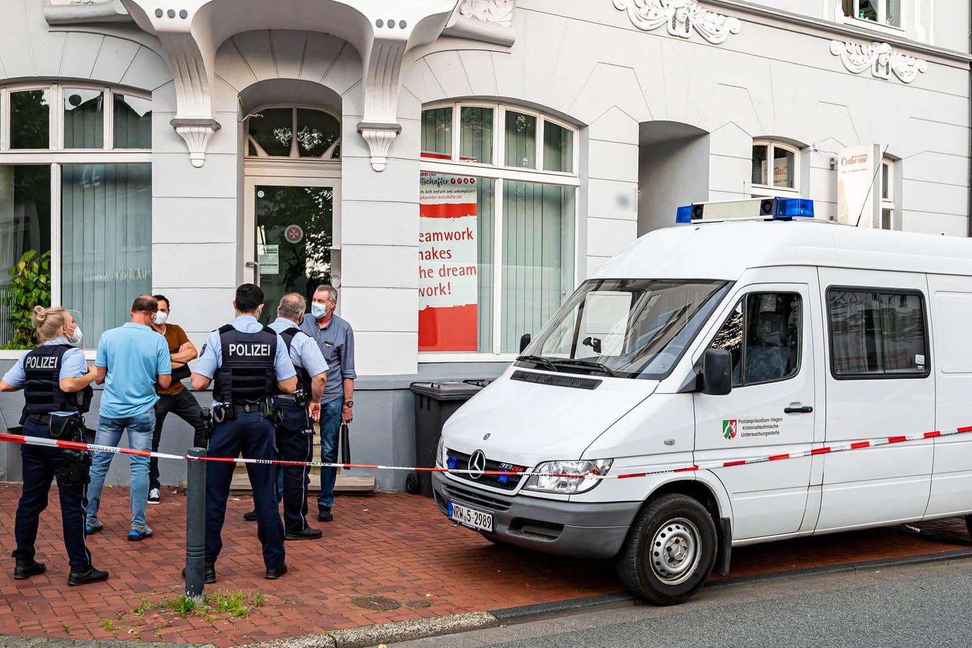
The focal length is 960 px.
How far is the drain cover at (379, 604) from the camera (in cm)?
588.3
